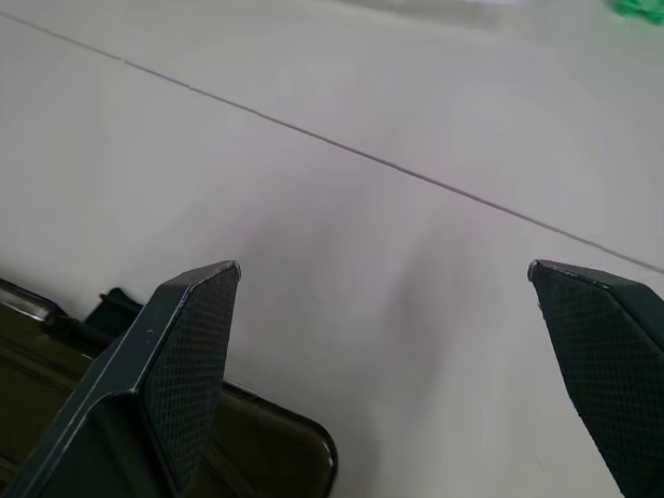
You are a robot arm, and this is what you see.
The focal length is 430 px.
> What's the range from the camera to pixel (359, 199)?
Around 21.6 centimetres
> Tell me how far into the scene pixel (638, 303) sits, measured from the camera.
Around 7.2 centimetres
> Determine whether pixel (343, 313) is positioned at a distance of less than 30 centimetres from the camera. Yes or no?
Yes
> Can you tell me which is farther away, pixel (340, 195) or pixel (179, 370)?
Pixel (340, 195)
